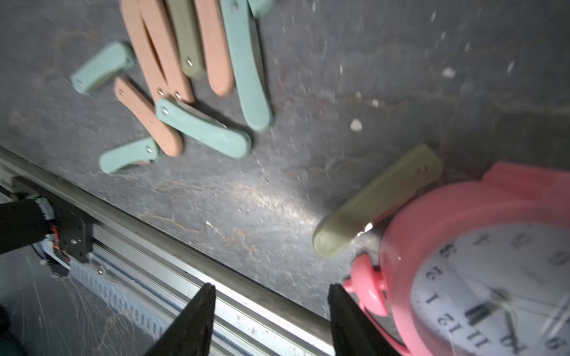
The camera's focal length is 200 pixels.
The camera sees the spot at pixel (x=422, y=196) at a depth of thirteen centimetres.
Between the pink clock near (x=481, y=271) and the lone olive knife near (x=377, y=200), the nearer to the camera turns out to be the pink clock.
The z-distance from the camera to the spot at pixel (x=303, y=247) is seventeen centimetres.
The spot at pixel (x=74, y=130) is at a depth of twenty-seven centimetres.
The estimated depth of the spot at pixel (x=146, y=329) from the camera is twenty-seven centimetres.
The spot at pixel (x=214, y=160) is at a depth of nineteen centimetres.
